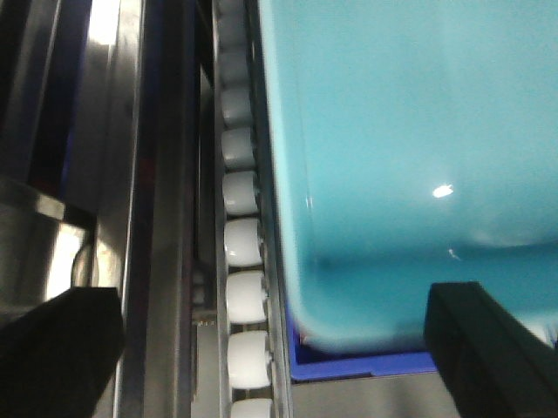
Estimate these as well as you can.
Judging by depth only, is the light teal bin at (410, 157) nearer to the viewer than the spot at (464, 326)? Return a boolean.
False
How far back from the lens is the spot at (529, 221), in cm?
About 26.5 centimeters.
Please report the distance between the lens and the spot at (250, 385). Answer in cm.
About 26.9 centimeters.
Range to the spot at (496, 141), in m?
About 0.277 meters.
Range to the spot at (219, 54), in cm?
About 34.7 centimeters.
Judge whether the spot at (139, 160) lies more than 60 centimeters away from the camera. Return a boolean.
False
